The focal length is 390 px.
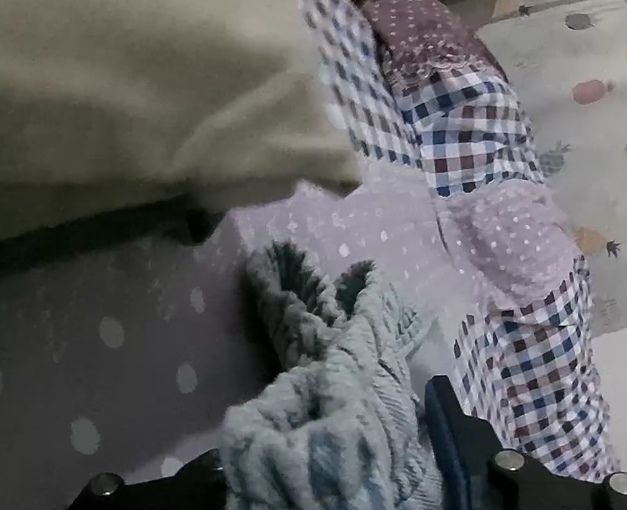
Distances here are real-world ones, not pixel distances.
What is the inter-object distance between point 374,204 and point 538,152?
905mm

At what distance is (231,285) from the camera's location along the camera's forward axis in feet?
0.49

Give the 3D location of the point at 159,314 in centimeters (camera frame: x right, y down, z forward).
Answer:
(-4.8, 1.7, 11.3)

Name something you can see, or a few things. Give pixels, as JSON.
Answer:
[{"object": "beige sleeve", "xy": [84, 37]}]

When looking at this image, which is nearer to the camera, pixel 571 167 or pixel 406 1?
pixel 406 1

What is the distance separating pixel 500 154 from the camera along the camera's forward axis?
0.63 m

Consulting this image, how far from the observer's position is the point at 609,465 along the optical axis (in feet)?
2.23

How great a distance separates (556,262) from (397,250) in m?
0.44

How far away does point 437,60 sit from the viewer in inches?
22.69

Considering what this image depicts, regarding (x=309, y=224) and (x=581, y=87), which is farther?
(x=581, y=87)

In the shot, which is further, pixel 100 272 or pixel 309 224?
pixel 309 224

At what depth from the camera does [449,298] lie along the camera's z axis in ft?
1.61

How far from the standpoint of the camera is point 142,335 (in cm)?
10.5

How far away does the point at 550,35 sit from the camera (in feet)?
2.92

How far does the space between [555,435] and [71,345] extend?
33.44 inches

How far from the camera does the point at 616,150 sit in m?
0.86

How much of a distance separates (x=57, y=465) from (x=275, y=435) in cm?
5.6

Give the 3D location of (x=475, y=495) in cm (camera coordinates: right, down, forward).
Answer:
(3.3, 5.1, 6.5)
